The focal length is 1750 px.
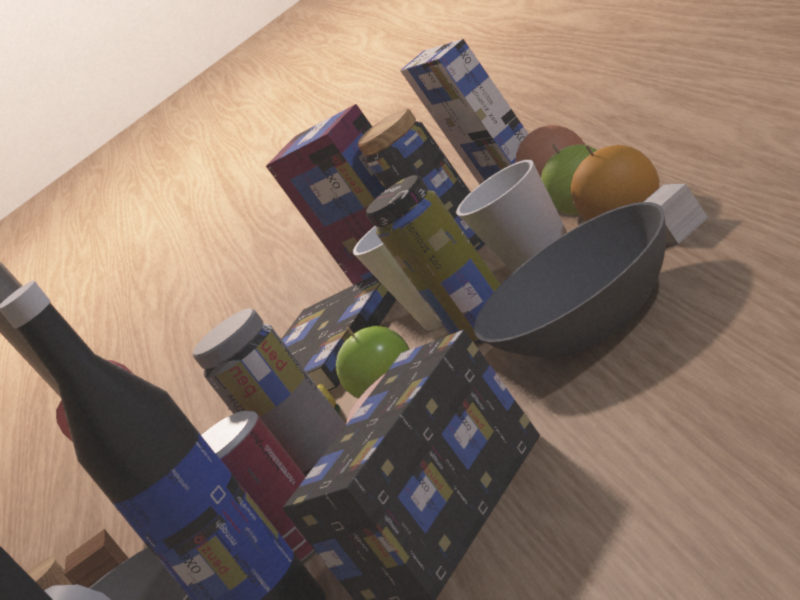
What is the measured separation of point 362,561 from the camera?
113.1 centimetres

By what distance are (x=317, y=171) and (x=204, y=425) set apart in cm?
28.7

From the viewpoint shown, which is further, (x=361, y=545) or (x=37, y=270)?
(x=37, y=270)

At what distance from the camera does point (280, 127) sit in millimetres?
3103

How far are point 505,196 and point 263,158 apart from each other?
1491 mm

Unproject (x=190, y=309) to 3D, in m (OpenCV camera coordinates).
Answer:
(-0.275, 0.012, 2.299)

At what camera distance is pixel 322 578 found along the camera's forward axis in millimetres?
1267

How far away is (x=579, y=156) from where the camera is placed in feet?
5.17

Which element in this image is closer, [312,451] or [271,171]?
[312,451]

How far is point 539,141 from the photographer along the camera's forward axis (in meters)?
1.65

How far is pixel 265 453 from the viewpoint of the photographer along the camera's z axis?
1.30 metres

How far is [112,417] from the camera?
1.16m

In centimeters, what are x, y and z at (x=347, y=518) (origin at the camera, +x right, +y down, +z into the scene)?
(-3.3, 13.9, 111.3)

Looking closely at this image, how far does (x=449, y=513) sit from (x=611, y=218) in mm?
350

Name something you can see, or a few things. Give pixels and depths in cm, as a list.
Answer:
- box (466, 107): 170.0 cm
- bottle (160, 469): 116.3 cm

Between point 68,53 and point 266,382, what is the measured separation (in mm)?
3417

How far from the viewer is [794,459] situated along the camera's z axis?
992mm
